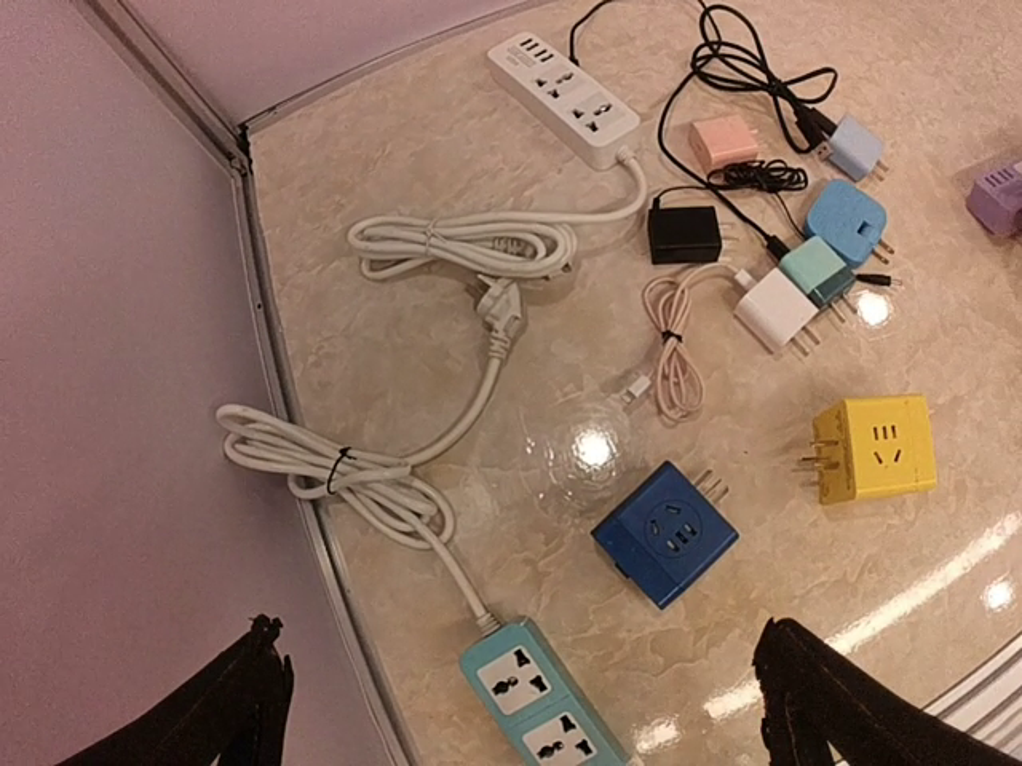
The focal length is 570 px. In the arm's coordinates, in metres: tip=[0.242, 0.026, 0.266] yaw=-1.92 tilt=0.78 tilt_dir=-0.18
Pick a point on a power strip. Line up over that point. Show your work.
Power strip: pixel (566, 99)
Where the gripper would land: (585, 587)
Gap right in the picture ~ 0.009 m, after correcting for the viewing angle (in raw pixels, the point is left of the landing spot)
Gap up in the picture ~ 0.361 m
Picture right, in the arm's axes = (cos(yaw), sin(yaw)) = (cos(-1.92), sin(-1.92)) = (-0.342, -0.940)
Picture up, in the arm's axes = (-sin(yaw), cos(yaw)) = (0.940, -0.342)
Move = gap right * picture right + gap up * picture up = 0.009 * (-0.342, -0.940) + 0.361 * (0.940, -0.342) = (0.336, -0.132) m
New position = tip + move = (0.242, 0.026) + (0.336, -0.132) = (0.578, -0.106) m
Length of the move = sqrt(0.336**2 + (-0.132)**2) = 0.361 m
Lined up before moving (within 0.02 m)? 0.361 >= 0.02, so no
